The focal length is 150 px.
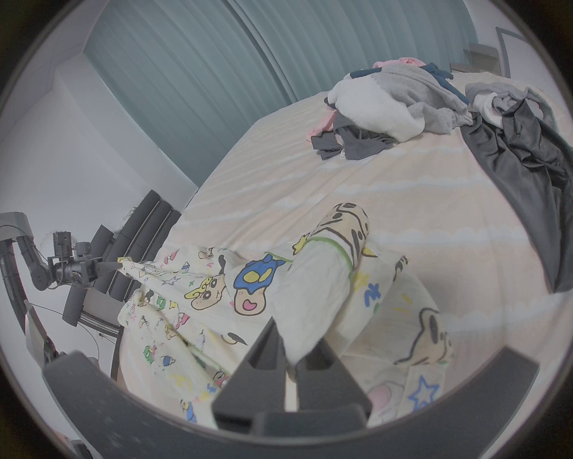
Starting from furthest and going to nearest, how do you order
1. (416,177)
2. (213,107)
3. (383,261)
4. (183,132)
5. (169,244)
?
(183,132) > (213,107) > (169,244) > (416,177) > (383,261)

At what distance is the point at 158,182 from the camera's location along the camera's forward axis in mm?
1480

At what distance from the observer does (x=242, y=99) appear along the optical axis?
1.030 metres

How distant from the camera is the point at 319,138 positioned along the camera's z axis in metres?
0.264

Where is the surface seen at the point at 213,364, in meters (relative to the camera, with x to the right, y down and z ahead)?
(-0.073, 0.134, 0.114)

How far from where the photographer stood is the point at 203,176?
1.853m

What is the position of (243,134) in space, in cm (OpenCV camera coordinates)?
(-41.9, -92.9, 132.5)

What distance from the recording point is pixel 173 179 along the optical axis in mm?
1637

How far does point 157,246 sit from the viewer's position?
1.413 m

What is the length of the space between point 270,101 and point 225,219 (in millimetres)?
1256

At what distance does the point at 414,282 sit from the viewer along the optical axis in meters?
0.087

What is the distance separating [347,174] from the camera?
0.702 feet

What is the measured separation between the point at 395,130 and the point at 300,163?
182 mm

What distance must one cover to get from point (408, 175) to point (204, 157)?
1.983 meters

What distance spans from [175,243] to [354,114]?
1.700 feet

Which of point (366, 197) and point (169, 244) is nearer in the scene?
point (366, 197)

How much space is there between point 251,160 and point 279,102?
100.0 cm

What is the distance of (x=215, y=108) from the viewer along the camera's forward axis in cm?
111.1

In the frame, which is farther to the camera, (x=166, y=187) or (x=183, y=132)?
(x=166, y=187)

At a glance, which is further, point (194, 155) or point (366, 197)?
point (194, 155)

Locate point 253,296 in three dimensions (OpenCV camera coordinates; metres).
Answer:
(-0.024, 0.050, 0.109)

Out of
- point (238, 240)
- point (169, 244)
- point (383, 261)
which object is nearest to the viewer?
point (383, 261)

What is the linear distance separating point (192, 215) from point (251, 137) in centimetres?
51.6
